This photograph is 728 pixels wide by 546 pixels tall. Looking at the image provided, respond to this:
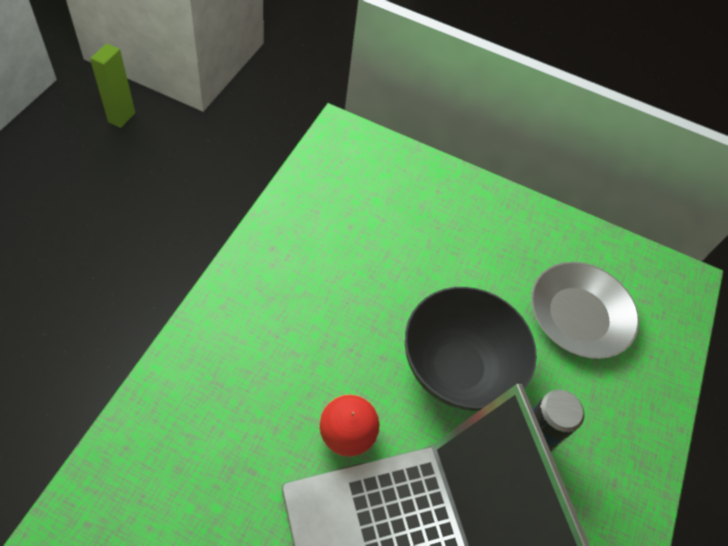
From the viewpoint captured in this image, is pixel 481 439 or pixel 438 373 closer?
pixel 481 439

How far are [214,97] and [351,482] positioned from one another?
74.13 inches

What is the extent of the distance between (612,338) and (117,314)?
56.19 inches

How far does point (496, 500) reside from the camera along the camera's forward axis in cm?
77.8

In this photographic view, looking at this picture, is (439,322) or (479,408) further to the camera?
(439,322)

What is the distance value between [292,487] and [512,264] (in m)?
0.489

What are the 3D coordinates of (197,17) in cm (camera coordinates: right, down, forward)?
(-51.5, -79.1, 208.7)

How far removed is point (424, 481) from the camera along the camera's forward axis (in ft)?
2.822

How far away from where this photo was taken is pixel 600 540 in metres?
0.859

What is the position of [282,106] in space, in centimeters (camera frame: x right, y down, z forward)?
(-29.6, -60.4, 244.9)

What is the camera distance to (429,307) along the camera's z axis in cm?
95.4

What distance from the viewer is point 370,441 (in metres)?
0.841

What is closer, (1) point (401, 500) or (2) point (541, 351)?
(1) point (401, 500)

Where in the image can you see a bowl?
(469, 347)

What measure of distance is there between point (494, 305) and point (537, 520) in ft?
1.058

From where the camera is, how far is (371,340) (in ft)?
3.187

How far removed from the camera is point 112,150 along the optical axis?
7.390 ft

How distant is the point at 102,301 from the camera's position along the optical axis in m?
1.955
